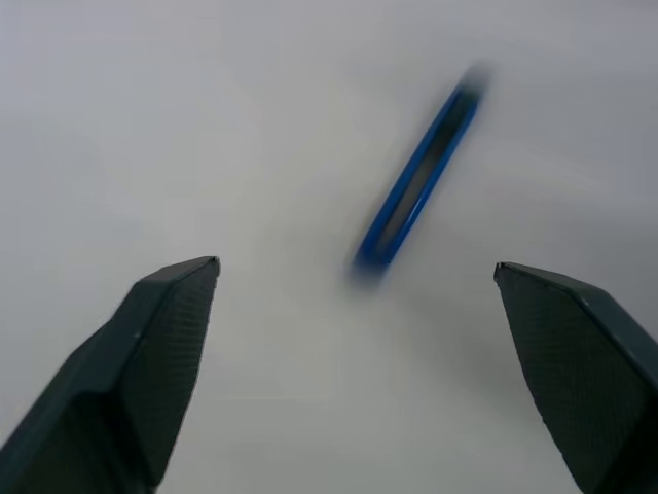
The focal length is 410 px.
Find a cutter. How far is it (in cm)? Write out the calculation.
Location: (416, 185)
Opposite edges: (406, 163), (437, 181)
Size in pixels = sqrt((437 - 406)**2 + (181 - 163)**2) = 36 px
Real size ~ 1.8 cm
Distance = focal length * real size / size in pixels = 410 * 1.8 / 36 = 20.5 cm
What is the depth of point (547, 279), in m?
0.081
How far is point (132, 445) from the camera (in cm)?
6.1
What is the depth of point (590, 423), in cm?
6.7
